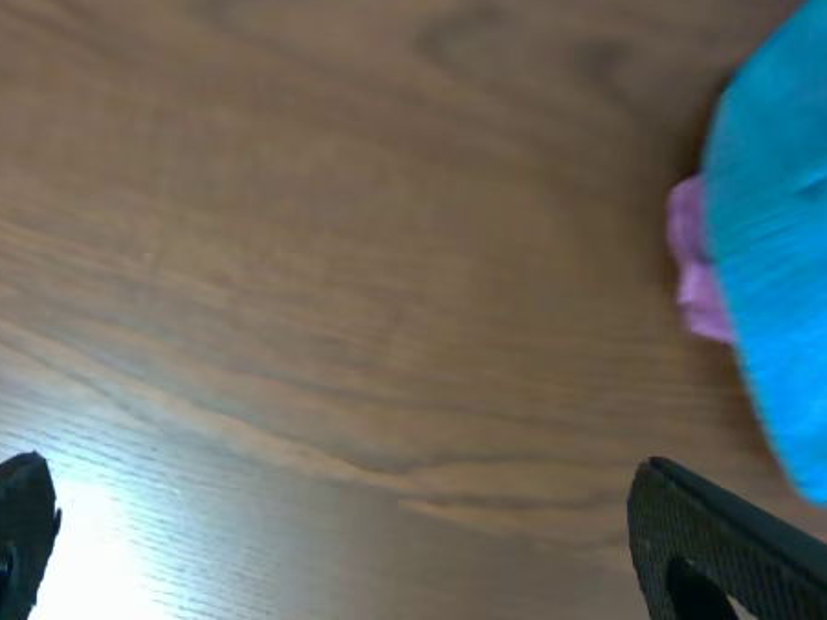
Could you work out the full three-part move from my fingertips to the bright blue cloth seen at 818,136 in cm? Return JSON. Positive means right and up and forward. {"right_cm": 23.7, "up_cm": 1.8, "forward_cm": 22.4}
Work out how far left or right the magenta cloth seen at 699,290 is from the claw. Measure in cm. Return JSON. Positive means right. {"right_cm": 19.2}
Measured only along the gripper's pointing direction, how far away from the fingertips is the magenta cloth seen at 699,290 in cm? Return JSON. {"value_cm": 21.3}
